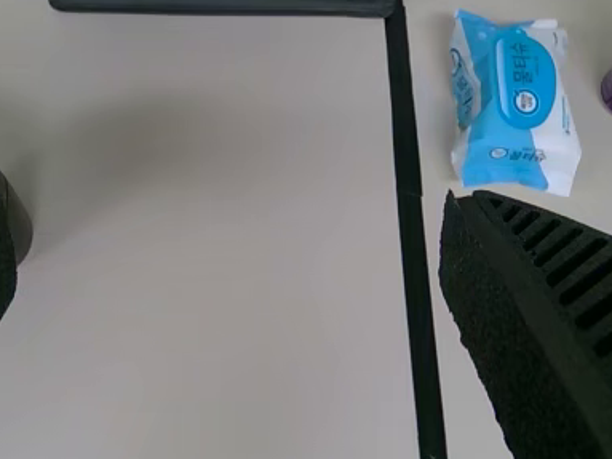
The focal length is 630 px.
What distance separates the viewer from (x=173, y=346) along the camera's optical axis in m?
0.423

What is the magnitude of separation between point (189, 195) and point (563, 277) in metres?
0.388

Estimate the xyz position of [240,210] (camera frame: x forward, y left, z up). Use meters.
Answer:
(0.459, 0.048, 0.014)

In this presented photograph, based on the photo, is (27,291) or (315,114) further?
(315,114)

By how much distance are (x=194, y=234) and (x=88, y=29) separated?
20.5cm

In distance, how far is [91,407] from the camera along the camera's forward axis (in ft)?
1.335

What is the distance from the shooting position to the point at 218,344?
42.5 cm

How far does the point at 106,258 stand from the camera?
0.440 meters

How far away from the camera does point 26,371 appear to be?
411mm

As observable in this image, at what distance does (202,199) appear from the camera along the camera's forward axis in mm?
460

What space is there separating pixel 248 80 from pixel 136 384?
24.4 centimetres

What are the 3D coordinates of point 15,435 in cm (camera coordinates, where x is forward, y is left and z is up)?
(39.8, 18.4, -13.0)

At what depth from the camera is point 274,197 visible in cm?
46.4

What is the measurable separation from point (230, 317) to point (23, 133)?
21.6 centimetres

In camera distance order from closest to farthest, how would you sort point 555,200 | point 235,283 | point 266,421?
1. point 266,421
2. point 235,283
3. point 555,200

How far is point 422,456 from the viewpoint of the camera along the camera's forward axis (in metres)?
0.412

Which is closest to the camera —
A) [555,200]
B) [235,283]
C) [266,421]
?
[266,421]

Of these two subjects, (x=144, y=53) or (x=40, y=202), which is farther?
(x=144, y=53)

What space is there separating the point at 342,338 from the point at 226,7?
28.4 centimetres

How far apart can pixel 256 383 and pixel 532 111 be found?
0.265 metres

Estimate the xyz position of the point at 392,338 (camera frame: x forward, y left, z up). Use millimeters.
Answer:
(436, -58, -72)

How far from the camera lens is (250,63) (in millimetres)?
502
